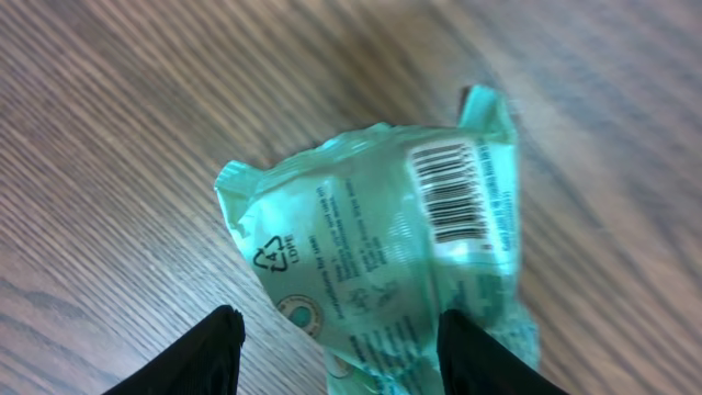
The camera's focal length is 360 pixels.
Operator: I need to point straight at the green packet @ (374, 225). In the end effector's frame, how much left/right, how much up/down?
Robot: You'd move 7 millimeters to the right and 26 millimeters up.
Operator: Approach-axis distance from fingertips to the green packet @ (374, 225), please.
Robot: Estimated 9 millimeters.
